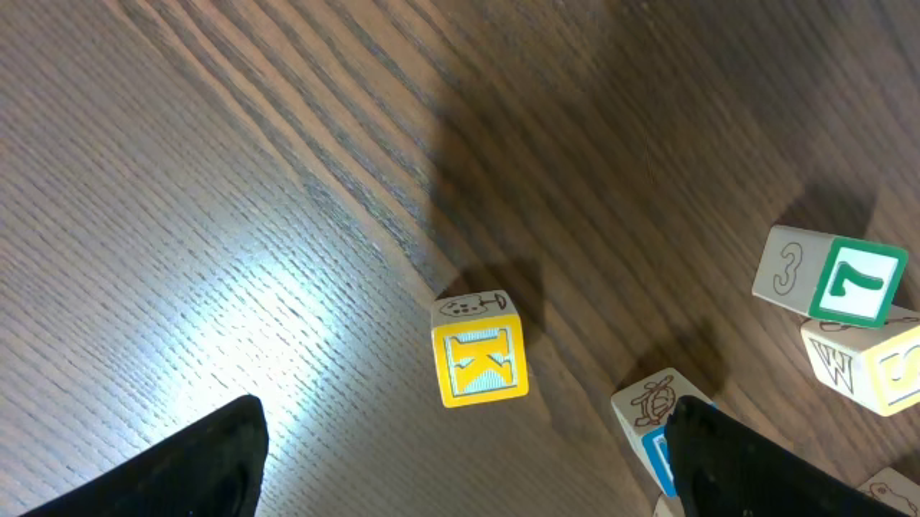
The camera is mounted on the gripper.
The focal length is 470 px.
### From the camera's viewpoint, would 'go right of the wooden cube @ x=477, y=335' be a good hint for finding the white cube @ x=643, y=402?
yes

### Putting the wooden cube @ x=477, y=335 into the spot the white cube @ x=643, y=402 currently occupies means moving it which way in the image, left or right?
right

